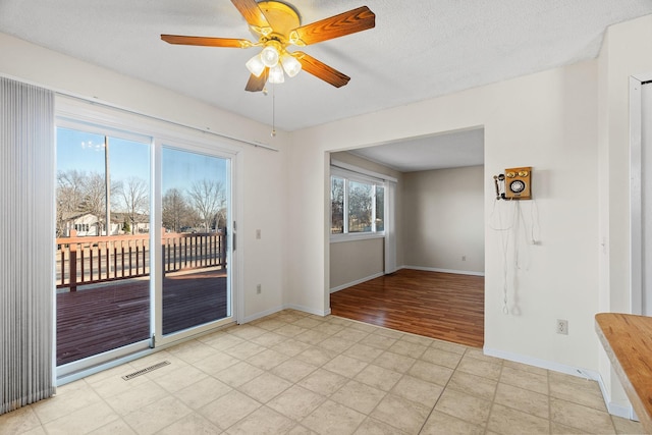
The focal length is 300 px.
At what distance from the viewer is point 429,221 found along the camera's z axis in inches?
282

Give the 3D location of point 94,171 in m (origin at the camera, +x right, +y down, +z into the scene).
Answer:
(-1.97, -0.39, 2.53)

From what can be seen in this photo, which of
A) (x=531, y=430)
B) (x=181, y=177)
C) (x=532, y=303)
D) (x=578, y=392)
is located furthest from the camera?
(x=181, y=177)

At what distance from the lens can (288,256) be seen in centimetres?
420

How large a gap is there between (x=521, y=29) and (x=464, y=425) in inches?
98.6

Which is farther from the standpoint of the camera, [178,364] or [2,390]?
[178,364]

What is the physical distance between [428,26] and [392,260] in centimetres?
541

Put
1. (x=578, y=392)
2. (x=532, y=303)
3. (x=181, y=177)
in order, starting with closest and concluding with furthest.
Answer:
1. (x=578, y=392)
2. (x=532, y=303)
3. (x=181, y=177)

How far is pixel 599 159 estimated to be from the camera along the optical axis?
7.34ft

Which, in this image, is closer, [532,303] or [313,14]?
[313,14]

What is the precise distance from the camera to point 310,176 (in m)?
4.00

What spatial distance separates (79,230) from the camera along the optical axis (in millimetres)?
2463

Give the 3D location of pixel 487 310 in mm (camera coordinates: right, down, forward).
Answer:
(1485, 853, 2738)

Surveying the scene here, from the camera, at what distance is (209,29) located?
1.93 metres

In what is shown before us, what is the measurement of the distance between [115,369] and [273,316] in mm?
1735

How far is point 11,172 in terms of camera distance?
197 centimetres

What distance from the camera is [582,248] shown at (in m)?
2.34

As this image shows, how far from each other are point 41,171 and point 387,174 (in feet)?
18.5

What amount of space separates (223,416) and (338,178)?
4.17m

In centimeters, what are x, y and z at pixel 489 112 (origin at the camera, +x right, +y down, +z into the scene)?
(150, -96, 273)

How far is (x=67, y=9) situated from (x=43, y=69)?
0.65 meters

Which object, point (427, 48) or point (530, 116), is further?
point (530, 116)

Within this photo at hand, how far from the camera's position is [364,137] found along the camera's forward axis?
3.54 m
